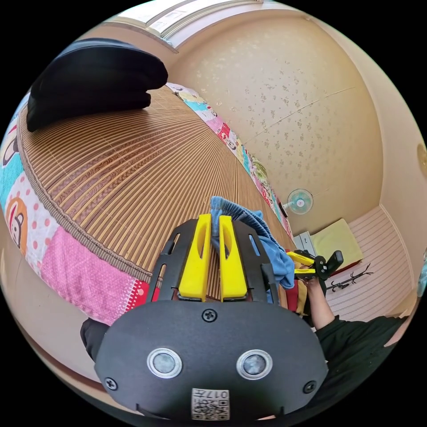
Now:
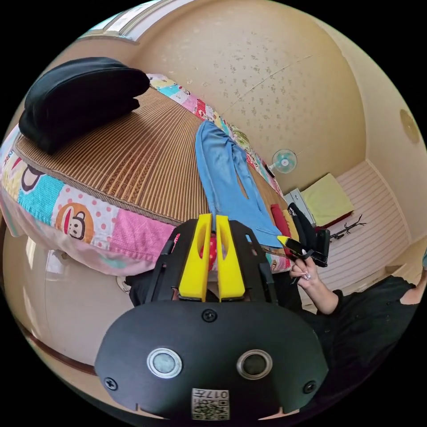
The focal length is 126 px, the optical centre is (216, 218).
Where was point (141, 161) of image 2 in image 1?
[123, 164]
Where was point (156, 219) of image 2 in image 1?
[106, 260]
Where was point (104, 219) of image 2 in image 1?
[37, 236]
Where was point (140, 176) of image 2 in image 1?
[109, 184]
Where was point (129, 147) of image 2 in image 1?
[115, 143]
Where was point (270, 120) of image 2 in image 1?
[291, 157]
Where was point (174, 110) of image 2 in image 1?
[194, 123]
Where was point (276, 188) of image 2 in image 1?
[287, 229]
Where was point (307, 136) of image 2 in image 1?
[326, 178]
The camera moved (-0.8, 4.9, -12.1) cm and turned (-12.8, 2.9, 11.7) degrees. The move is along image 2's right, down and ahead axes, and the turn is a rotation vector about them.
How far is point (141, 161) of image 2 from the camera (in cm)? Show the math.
In image 1: (123, 164)
Lens distortion: too large to triangulate
Depth by eye ≈ 26.7 cm
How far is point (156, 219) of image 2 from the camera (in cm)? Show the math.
In image 1: (106, 260)
Lens distortion: too large to triangulate
Depth by eye ≈ 23.9 cm
